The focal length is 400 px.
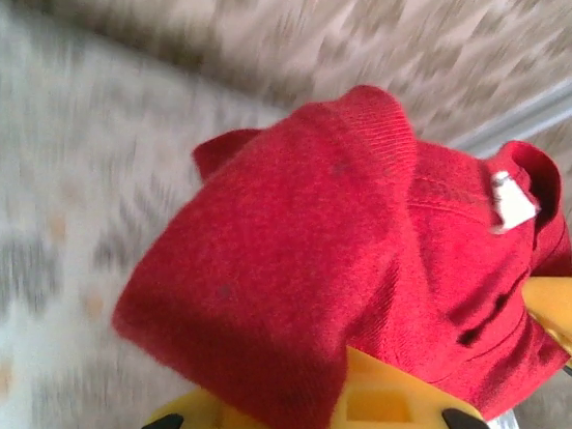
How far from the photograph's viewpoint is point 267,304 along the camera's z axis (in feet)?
0.208

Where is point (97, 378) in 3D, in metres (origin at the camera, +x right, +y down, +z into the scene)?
(-0.119, 0.104, 0.257)

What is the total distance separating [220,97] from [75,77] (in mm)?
150

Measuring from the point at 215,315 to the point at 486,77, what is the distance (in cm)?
63.6

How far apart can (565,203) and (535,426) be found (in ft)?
1.236

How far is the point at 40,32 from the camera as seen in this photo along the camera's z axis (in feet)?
1.074

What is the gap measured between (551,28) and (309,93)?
0.323m

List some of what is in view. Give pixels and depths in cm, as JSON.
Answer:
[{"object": "white label", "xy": [512, 203], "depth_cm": 14.9}]

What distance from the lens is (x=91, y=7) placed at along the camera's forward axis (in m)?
0.351

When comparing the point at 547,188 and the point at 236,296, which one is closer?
the point at 236,296

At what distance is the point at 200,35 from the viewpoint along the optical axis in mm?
403

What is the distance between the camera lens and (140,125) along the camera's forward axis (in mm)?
356

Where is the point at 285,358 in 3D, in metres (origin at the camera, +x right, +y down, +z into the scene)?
(0.000, 0.022, 0.061)

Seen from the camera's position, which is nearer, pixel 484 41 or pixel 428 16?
pixel 428 16

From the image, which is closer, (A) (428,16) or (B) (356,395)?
(B) (356,395)

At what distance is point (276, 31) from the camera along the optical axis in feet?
1.369

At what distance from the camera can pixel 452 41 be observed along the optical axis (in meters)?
0.489

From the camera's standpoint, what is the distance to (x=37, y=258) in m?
0.262
